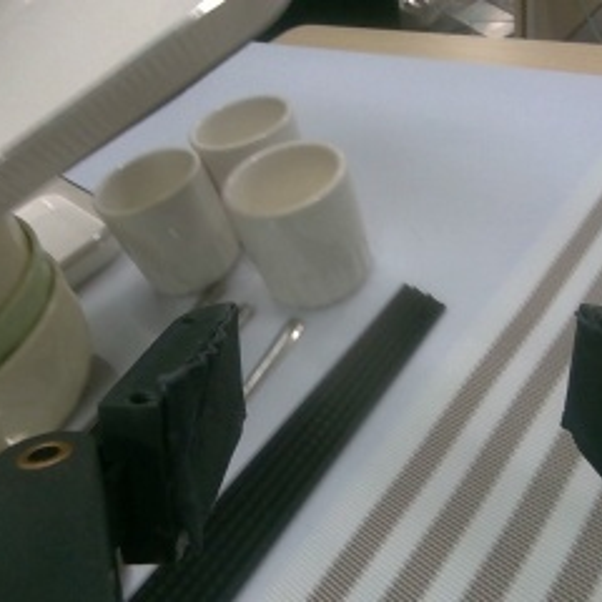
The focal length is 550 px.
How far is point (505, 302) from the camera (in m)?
0.27
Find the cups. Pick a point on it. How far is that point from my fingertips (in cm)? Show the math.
Where the fingertips would meet: at (398, 333), depth ≈ 11.2 cm
Cups: at (294, 219), depth ≈ 25.2 cm
Ahead = object depth - fingertip depth = 25.2 - 11.2 = 14.0 cm
Right of the fingertips ≈ -3.7 cm
Down from the fingertips ≈ -4.4 cm
Total distance = √(ahead² + right² + down²) = √(14.0² + (-3.7)² + (-4.4)²) = 15.1 cm
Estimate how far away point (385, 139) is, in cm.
40.3
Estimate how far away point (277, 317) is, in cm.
30.1
